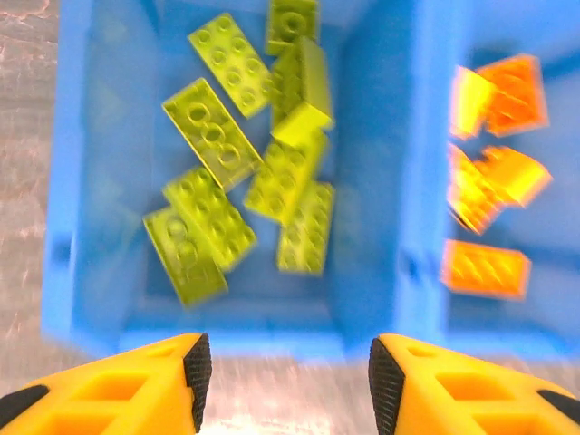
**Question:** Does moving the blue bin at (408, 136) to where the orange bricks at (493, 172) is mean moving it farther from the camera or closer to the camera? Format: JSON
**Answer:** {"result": "farther"}

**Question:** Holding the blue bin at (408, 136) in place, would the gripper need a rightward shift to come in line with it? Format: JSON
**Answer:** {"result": true}

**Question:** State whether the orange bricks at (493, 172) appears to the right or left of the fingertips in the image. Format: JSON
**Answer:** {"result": "right"}

